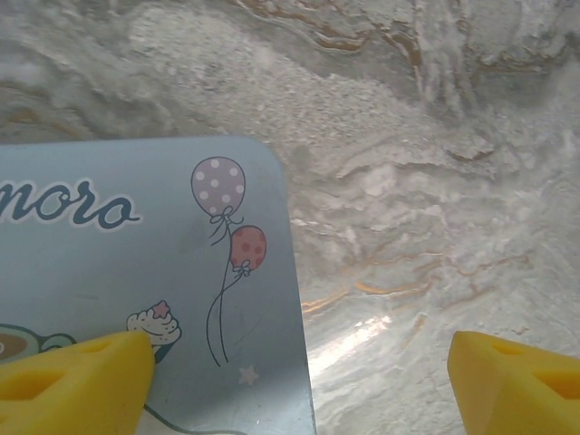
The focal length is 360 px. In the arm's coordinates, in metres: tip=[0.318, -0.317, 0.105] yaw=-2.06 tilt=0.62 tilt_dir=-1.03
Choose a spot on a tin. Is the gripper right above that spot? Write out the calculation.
Tin: at (136, 272)
Spot straight below the gripper: (284, 339)
Gap right in the image ≈ -0.040 m
Gap up in the image ≈ 0.020 m
Image right, in the arm's axes = (cos(yaw), sin(yaw)) = (cos(-2.06), sin(-2.06)) = (-0.470, -0.883)
Image up, in the arm's axes = (-sin(yaw), cos(yaw)) = (0.883, -0.470)
Move = gap right * image right + gap up * image up = -0.040 * (-0.470, -0.883) + 0.020 * (0.883, -0.470) = (0.036, 0.026) m
Goal = tip + move = (0.318, -0.317) + (0.036, 0.026) = (0.354, -0.291) m
Distance to move = sqrt(0.036^2 + 0.026^2) = 0.044 m
Lined up (within 0.02 m)? 0.044 >= 0.02, so no
